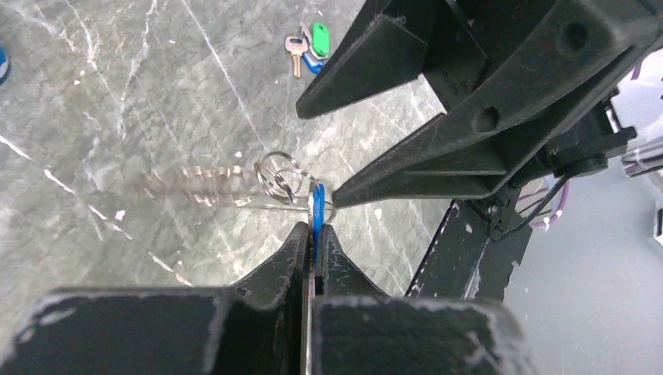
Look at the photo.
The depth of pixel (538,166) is 0.413m.
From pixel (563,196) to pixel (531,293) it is 0.171m.
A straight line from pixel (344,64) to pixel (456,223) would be 0.305m long.
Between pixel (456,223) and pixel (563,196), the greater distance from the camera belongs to pixel (563,196).
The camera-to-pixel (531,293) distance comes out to 0.426m.
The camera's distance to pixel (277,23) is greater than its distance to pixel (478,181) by 0.224m.
